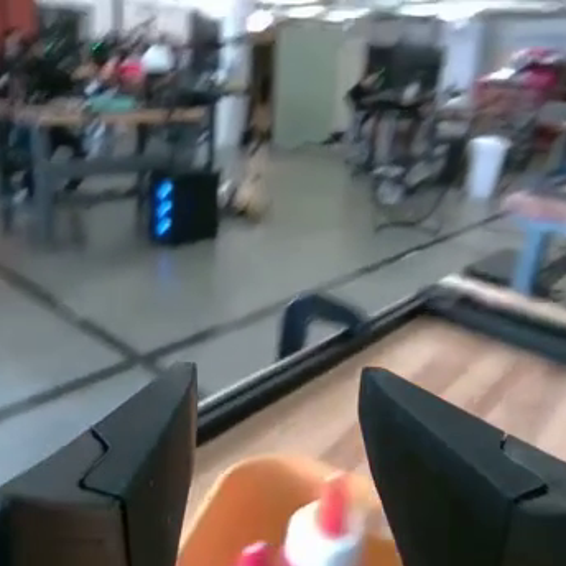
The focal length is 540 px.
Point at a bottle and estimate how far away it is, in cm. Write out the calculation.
Position in the image: (326, 525)
Opposite edges: (287, 533), (364, 533)
Size in pixels = 364 - 287 = 77 px
Actual size ≈ 3.2 cm
Distance = focal length × actual size / size in pixels = 540 × 3.2 / 77 = 22.4 cm
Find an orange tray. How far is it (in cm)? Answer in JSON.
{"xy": [267, 486], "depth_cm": 28.4}
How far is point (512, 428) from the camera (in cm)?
46.8
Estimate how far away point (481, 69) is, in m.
4.737
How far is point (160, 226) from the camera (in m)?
3.823
